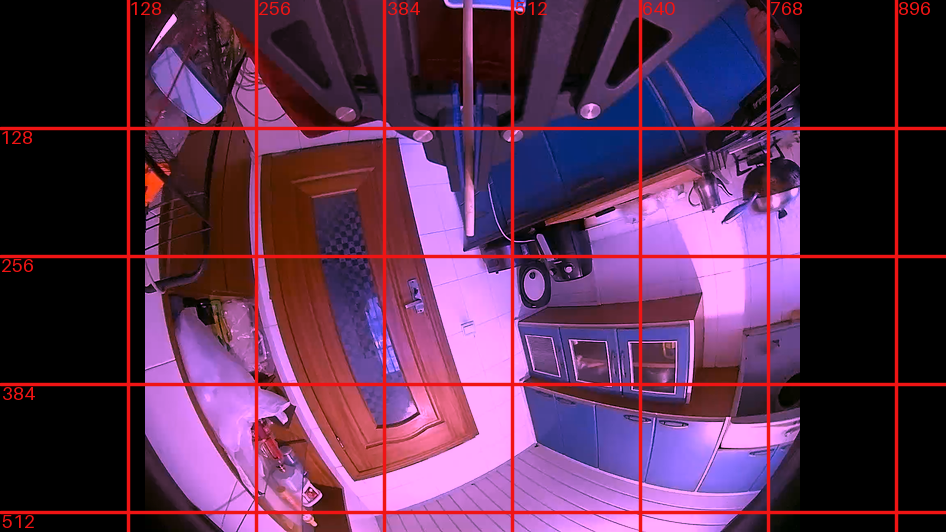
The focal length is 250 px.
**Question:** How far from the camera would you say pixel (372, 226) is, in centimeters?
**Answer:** Approximately 125.6 cm

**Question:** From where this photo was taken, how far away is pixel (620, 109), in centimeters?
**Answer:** Approximately 58.2 cm

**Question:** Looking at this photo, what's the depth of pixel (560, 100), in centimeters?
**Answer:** Approximately 6.5 cm

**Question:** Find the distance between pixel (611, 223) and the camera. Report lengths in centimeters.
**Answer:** Approximately 120.0 cm

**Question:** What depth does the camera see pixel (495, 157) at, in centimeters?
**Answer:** Approximately 9.8 cm

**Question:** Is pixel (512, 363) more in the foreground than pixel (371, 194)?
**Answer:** No

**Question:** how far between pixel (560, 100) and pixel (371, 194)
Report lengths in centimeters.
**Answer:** Approximately 136.8 cm

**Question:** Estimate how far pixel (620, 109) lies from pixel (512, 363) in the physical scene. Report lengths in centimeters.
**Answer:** Approximately 152.1 cm

